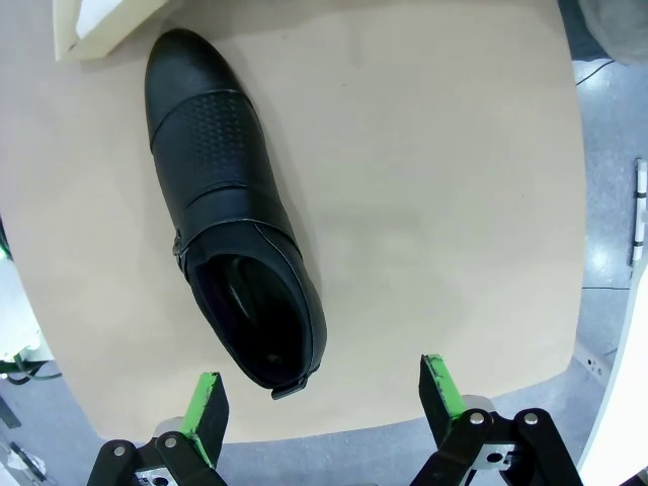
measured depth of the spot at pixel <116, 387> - 0.344 meters
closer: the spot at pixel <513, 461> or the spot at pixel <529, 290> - The spot at pixel <513, 461>
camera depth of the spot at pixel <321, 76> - 0.260 meters
